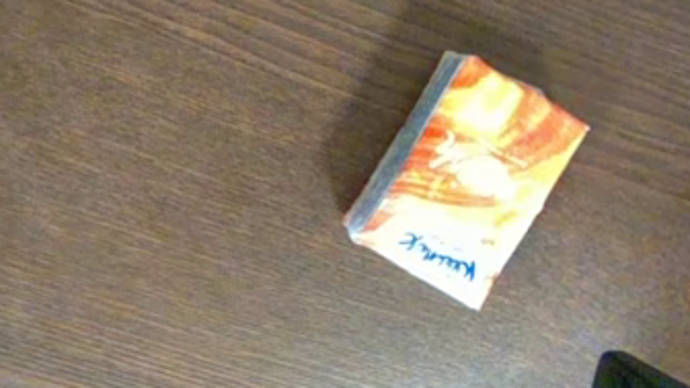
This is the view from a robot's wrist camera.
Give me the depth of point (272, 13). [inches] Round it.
about 10 in
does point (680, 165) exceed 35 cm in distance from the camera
no
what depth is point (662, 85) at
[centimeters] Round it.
about 26 cm
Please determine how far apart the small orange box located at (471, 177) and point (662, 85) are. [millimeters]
about 92 mm
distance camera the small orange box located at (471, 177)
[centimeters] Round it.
about 23 cm
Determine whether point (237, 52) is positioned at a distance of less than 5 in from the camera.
no
